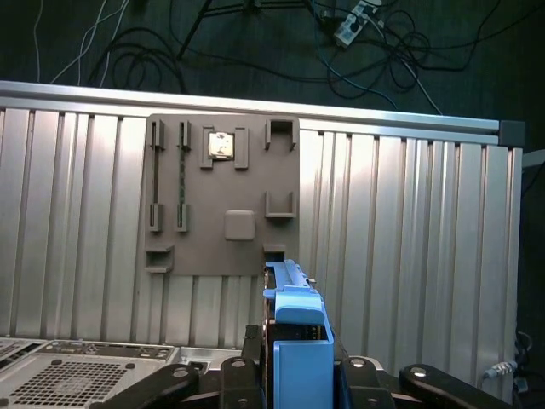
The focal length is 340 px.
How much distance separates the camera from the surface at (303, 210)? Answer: around 0.471 m
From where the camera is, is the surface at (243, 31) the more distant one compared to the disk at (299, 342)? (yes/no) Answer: yes
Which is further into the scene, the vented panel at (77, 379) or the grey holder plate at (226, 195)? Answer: the grey holder plate
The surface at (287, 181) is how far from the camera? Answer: around 0.463 m
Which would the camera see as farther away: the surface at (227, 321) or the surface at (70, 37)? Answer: the surface at (70, 37)
